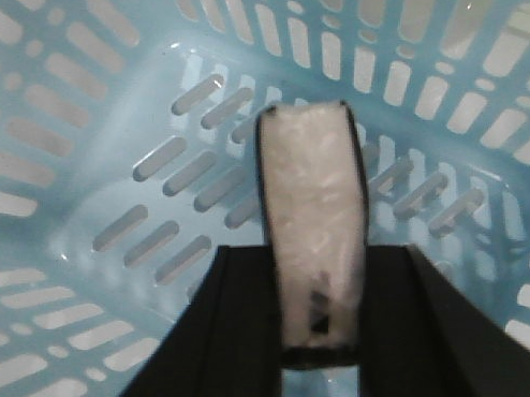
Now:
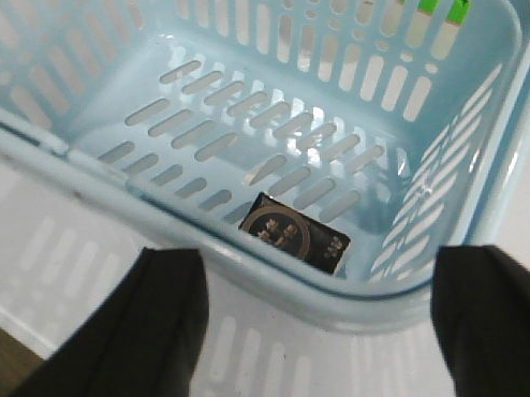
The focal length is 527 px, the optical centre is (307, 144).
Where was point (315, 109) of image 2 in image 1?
[383, 140]
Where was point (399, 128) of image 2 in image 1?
[507, 167]
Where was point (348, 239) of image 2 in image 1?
hidden
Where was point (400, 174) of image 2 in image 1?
[510, 235]
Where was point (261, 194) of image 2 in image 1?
[313, 293]
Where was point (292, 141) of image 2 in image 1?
hidden
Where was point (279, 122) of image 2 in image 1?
hidden
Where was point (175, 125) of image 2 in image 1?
[196, 176]
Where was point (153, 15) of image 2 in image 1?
[151, 23]
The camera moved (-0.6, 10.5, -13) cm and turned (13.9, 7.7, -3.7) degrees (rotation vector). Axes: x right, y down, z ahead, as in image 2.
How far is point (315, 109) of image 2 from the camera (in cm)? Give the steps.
Match in image 1: (383, 140)
Lens distortion: small
Without the rotation = (383, 140) rotated by (-13.9, -7.7, 3.7) degrees = (308, 272)
Disparity in y = 272 - 109 = 163 px
Pixels from centre = 272 - 144 = 128 px
Depth = (focal length * move down - pixels from centre * move ahead) / disparity = (527 * 10.5 - 128 * (-13)) / 163 = (5533.5 - (-1664)) / 163 = 7197.5 / 163 = 44.2 cm
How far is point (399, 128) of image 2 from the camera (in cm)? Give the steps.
Match in image 1: (507, 167)
Lens distortion: small
Without the rotation = (507, 167) rotated by (-13.9, -7.7, 3.7) degrees = (430, 306)
Disparity in y = 306 - 128 = 178 px
Pixels from centre = 306 - 144 = 162 px
Depth = (focal length * move down - pixels from centre * move ahead) / disparity = (527 * 10.5 - 162 * (-13)) / 178 = (5533.5 - (-2106)) / 178 = 7639.5 / 178 = 42.9 cm
